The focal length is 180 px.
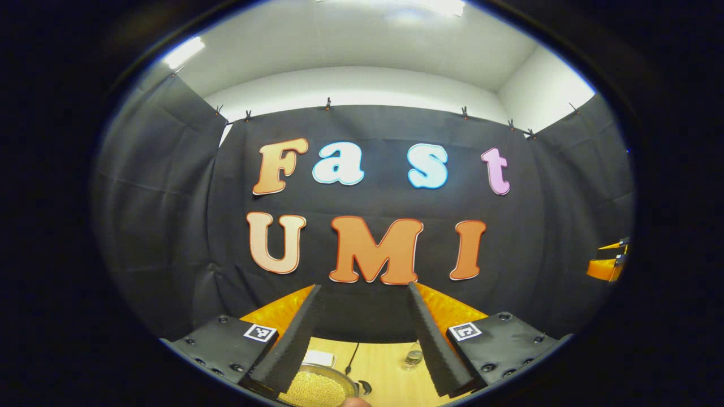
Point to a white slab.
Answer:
(318,356)

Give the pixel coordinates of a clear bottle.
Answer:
(414, 356)

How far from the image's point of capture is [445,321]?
72 mm

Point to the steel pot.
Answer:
(314, 389)
